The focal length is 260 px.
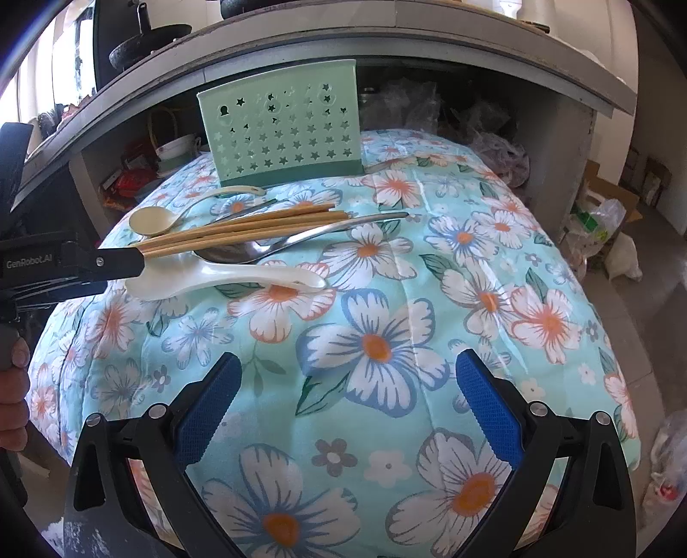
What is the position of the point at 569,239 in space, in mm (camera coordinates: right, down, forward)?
(669, -132, 595)

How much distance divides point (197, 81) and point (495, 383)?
63.6 centimetres

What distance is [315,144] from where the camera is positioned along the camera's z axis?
0.262 m

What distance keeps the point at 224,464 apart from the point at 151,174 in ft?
3.447

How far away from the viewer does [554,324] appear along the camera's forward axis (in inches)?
5.55

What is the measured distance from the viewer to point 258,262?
0.188 metres

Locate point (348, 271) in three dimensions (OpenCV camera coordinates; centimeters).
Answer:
(-0.1, -0.7, 16.9)

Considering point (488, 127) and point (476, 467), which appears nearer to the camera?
point (476, 467)

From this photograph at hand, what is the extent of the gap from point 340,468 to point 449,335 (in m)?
0.091

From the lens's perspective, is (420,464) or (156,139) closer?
(420,464)

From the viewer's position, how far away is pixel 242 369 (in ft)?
0.397

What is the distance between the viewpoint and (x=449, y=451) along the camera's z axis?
0.299 feet

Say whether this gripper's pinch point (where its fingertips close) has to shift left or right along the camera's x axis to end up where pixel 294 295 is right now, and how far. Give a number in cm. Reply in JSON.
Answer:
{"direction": "left", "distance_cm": 3.5}

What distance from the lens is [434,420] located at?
0.336 feet

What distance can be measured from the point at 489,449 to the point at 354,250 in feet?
0.488

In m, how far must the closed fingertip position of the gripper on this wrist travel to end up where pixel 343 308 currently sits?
0.028

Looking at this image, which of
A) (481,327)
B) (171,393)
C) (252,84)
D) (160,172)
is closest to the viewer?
(171,393)

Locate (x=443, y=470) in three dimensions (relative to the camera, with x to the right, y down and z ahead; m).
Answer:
(0.039, 0.079, 0.085)

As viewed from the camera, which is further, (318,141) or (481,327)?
(318,141)

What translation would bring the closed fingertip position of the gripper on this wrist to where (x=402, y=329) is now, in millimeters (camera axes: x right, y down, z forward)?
(27, -11, 11)

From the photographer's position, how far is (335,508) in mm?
75

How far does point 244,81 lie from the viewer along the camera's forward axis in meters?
0.203

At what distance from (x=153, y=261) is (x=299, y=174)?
7.13 inches

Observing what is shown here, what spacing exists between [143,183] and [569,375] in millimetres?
1079

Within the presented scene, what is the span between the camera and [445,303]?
0.153 meters

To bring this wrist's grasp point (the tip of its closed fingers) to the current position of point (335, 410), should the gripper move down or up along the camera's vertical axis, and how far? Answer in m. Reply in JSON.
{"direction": "down", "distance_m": 0.022}

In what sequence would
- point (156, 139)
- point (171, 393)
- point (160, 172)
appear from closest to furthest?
point (171, 393)
point (160, 172)
point (156, 139)
